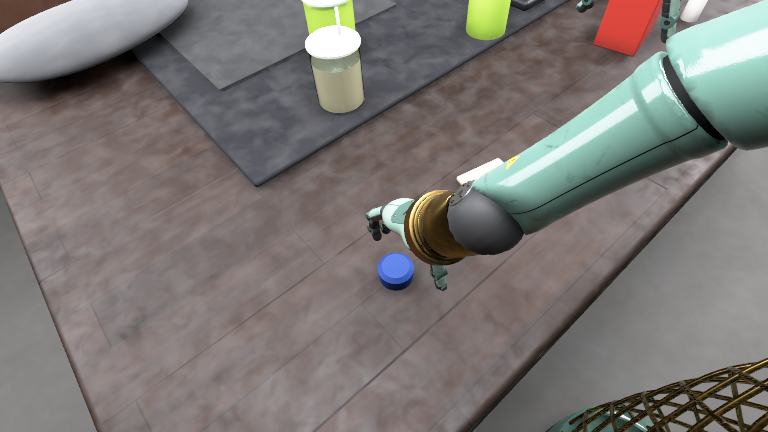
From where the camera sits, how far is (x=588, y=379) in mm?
1294

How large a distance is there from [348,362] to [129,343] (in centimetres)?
30.5

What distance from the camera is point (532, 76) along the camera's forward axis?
90.7 cm

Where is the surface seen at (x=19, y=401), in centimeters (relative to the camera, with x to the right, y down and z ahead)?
(-113.6, 57.8, 133.5)

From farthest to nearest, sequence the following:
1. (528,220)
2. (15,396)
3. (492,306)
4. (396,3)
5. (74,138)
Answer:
(15,396), (396,3), (74,138), (492,306), (528,220)

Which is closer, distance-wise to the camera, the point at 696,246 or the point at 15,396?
the point at 15,396

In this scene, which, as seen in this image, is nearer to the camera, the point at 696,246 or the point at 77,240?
the point at 77,240

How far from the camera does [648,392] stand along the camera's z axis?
2.794 ft

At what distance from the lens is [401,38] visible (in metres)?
0.99

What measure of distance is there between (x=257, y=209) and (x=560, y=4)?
2.934 ft

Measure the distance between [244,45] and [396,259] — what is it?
2.247ft

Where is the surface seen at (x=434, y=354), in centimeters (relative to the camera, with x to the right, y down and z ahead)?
(6.6, 18.1, 55.9)

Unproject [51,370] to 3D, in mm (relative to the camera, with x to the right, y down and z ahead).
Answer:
(-1079, 502, 1390)

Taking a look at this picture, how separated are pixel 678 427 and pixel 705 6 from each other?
1.12 m

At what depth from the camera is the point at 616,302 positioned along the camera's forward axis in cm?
143.9

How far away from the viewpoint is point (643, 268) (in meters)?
1.51

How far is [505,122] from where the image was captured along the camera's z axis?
823mm

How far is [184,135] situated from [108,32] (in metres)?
0.34

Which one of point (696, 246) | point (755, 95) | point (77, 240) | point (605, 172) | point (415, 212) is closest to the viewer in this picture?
point (755, 95)

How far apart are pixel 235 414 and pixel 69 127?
0.72m

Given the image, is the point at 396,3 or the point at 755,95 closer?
the point at 755,95

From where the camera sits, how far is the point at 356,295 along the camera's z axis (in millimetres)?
616

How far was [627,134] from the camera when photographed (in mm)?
207
